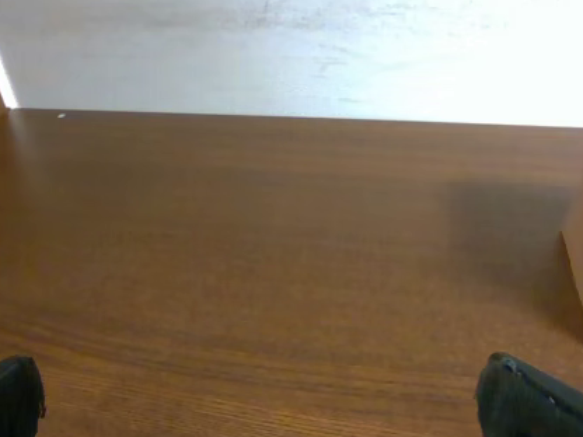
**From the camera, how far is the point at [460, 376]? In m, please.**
0.276 meters

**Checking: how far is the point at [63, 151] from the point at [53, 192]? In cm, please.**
10.4 centimeters

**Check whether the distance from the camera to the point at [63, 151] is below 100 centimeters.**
yes

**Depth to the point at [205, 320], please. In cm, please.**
31.5 centimeters

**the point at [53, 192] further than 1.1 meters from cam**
no

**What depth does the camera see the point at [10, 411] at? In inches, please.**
3.2 inches

